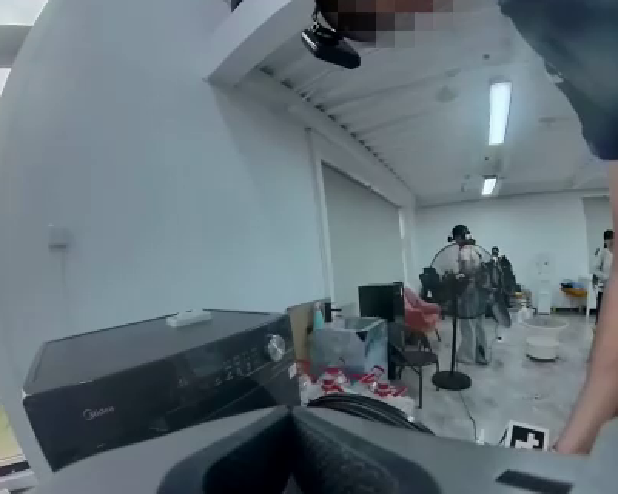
What distance is the point at column 352, row 105 from the camera at (m)? Round it. Return JSON.
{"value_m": 2.4}
i need the depth for the point at column 387, row 339
[m] Round it. Return JSON.
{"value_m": 2.0}
Camera distance of the point at column 464, row 388 (m)? Round it. Return JSON.
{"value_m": 1.8}
